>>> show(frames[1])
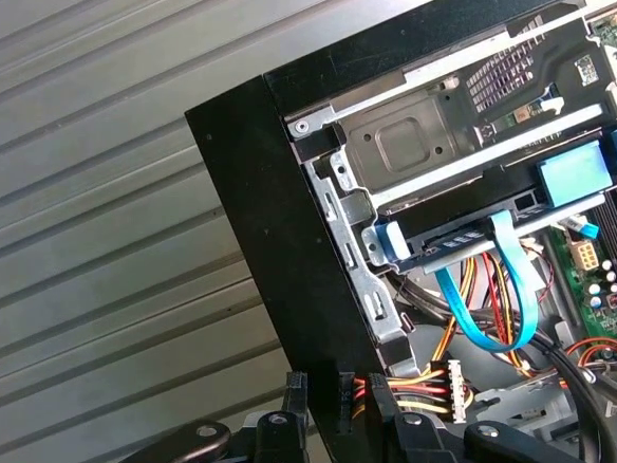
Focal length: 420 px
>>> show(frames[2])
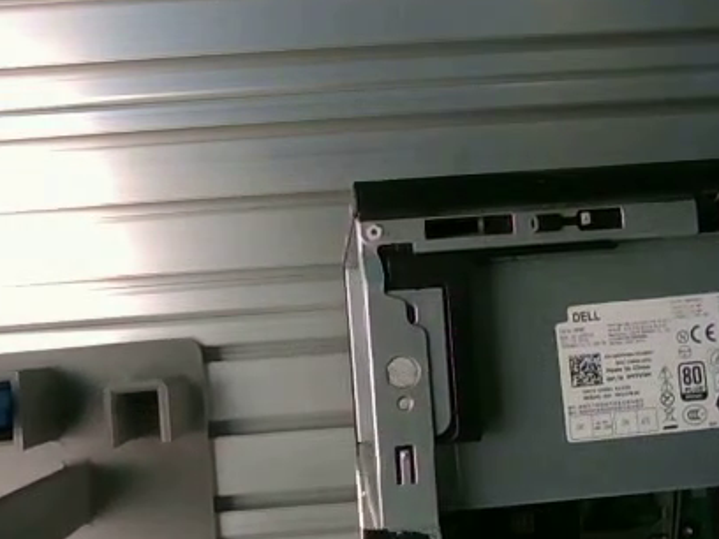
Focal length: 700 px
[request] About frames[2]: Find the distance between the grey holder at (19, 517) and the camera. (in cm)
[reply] Around 27.1 centimetres.
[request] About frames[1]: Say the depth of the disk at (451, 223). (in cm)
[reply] Around 18.2 centimetres.
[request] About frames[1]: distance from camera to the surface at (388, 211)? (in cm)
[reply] Around 19.2 centimetres.
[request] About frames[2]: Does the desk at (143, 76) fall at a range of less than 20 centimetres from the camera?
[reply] No.
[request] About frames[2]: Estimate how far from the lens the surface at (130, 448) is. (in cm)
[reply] Around 36.0 centimetres.
